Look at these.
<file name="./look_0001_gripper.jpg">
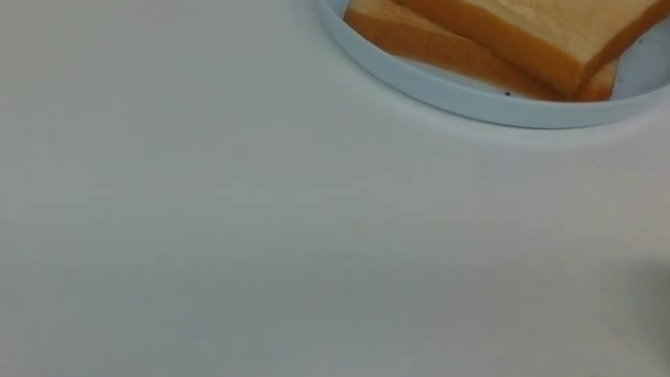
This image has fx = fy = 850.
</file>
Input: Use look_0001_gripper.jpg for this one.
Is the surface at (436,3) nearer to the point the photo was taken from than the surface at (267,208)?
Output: no
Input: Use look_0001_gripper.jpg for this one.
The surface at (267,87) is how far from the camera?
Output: 36.2 cm
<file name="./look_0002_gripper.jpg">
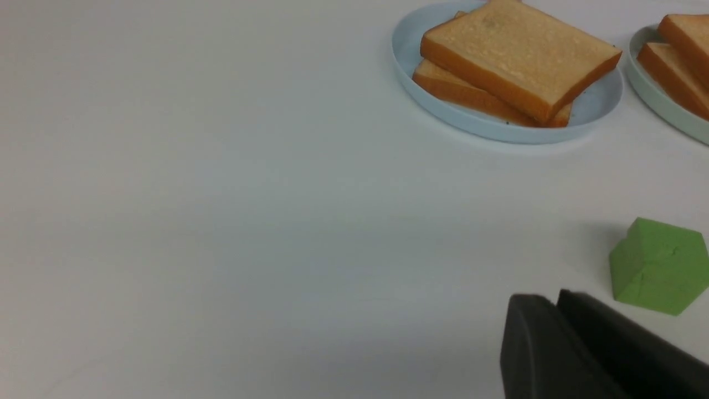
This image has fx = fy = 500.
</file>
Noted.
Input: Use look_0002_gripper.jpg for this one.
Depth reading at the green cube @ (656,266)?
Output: 24.6 cm
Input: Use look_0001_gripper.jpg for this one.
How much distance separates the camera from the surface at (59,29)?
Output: 37.0 cm
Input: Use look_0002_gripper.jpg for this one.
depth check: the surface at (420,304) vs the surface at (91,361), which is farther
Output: the surface at (420,304)
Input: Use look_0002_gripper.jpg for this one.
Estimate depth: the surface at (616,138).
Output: 37.5 cm
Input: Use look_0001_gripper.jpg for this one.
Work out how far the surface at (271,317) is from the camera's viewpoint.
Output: 27.3 cm
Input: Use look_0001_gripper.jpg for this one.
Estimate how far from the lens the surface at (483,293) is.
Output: 29.7 cm
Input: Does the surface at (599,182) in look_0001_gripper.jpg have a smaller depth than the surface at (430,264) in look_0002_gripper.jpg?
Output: no
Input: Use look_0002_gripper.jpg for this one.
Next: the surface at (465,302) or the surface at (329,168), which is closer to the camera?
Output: the surface at (465,302)
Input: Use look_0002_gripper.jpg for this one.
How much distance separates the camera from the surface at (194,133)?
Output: 33.1 cm
